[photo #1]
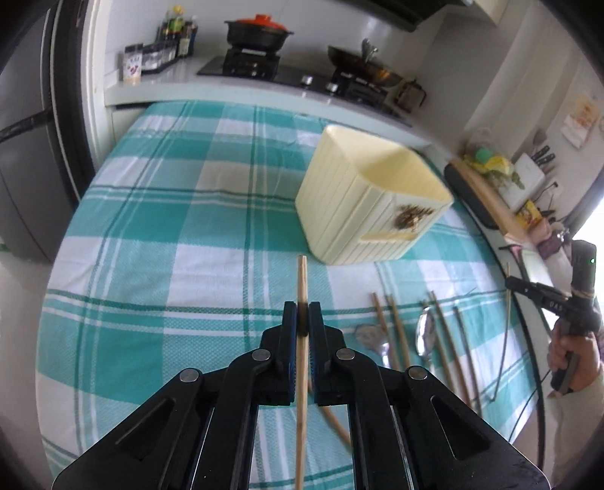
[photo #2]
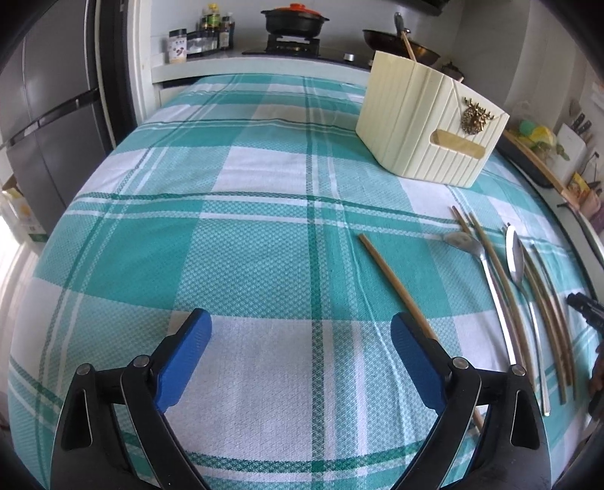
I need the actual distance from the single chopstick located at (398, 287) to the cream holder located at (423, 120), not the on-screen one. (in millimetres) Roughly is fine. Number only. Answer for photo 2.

160

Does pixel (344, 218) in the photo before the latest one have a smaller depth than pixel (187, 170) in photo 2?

No

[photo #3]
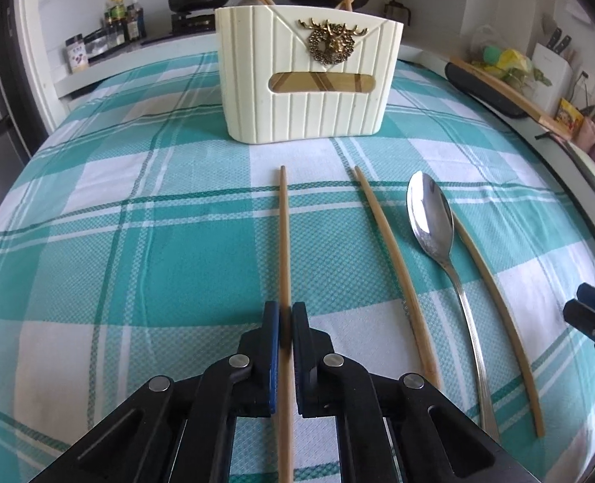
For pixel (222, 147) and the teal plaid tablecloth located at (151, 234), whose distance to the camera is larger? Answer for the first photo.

pixel (222, 147)

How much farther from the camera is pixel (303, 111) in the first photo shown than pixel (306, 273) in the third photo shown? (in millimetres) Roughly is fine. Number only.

401

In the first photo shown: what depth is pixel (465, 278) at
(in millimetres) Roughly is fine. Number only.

371

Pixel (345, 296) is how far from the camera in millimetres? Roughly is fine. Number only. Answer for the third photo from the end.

269

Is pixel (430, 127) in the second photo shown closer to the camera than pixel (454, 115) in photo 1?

Yes

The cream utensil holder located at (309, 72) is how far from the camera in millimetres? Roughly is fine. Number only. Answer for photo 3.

175

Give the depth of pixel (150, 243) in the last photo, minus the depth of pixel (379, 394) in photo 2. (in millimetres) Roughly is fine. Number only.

49

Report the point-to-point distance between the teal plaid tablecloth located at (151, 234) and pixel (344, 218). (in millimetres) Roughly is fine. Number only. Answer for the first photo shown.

220

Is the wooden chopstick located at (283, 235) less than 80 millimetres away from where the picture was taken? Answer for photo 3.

No

